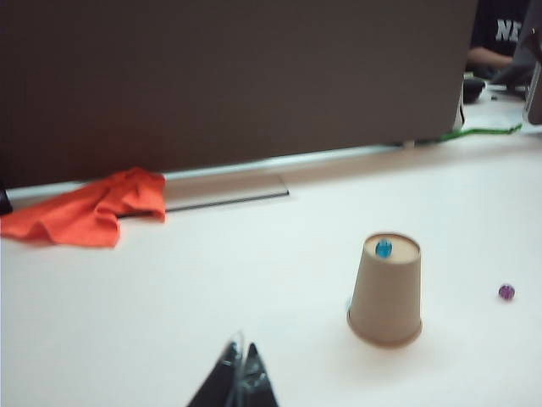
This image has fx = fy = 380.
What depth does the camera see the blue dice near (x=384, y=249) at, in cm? 36.1cm
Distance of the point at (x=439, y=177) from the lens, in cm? 72.5cm
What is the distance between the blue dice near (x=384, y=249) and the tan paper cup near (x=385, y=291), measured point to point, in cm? 3.8cm
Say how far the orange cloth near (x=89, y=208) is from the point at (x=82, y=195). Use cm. 4.0cm
